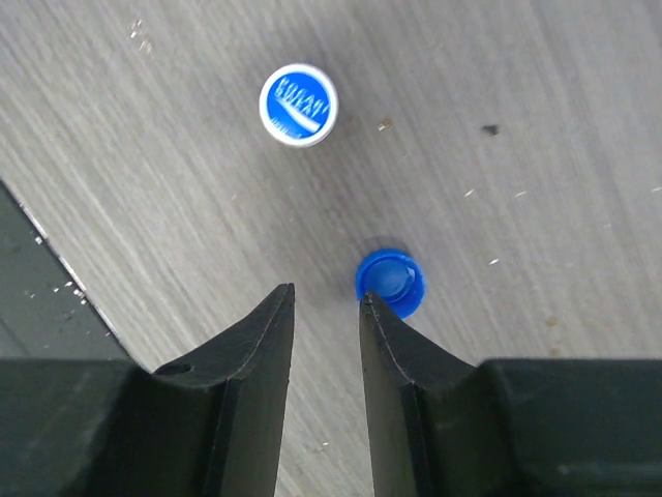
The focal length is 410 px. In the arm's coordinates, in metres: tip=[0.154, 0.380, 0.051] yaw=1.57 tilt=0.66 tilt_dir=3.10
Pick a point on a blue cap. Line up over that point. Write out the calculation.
Blue cap: at (389, 273)
Spot straight below the gripper: (324, 271)
Error right in the image ≈ 0.029 m
Error up in the image ≈ 0.000 m
Image right, in the arm's axes = (cos(yaw), sin(yaw)) = (cos(1.57), sin(1.57)) = (0.001, 1.000)
Image up, in the arm's axes = (-sin(yaw), cos(yaw)) = (-1.000, 0.001)
Move = error right × image right + error up × image up = 0.029 × (0.001, 1.000) + 0.000 × (-1.000, 0.001) = (0.000, 0.029) m
New position = tip + move = (0.154, 0.380) + (0.000, 0.029) = (0.154, 0.409) m
Length of the move = √(0.000² + 0.029²) = 0.029 m
Lined up to begin with (within 0.02 m)? 0.029 ≥ 0.02, so no
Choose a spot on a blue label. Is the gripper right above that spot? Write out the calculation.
Blue label: at (297, 98)
Spot straight below the gripper: (324, 271)
Error right in the image ≈ -0.010 m
Error up in the image ≈ 0.072 m
Image right, in the arm's axes = (cos(yaw), sin(yaw)) = (cos(1.57), sin(1.57)) = (0.001, 1.000)
Image up, in the arm's axes = (-sin(yaw), cos(yaw)) = (-1.000, 0.001)
Move = error right × image right + error up × image up = -0.010 × (0.001, 1.000) + 0.072 × (-1.000, 0.001) = (-0.072, -0.010) m
New position = tip + move = (0.154, 0.380) + (-0.072, -0.010) = (0.082, 0.370) m
Length of the move = √((-0.072)² + (-0.010)²) = 0.073 m
Lined up (within 0.02 m)? 0.073 ≥ 0.02, so no
